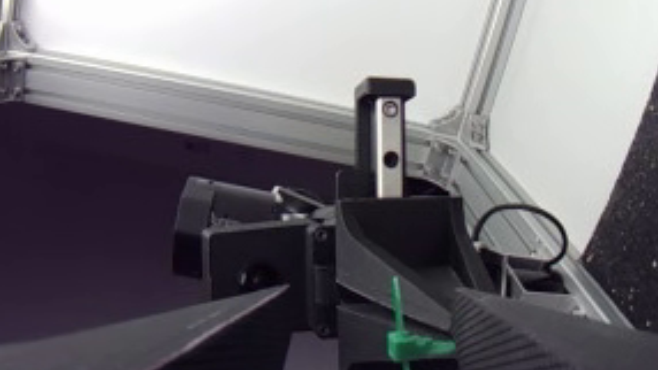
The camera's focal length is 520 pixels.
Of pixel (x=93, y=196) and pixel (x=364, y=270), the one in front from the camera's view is pixel (x=364, y=270).
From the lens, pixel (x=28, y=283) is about 62.6 inches away.
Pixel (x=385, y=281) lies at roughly 6.2 inches from the camera.
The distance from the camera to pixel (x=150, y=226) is 82.2 inches.
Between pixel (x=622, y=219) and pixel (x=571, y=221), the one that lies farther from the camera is pixel (x=571, y=221).
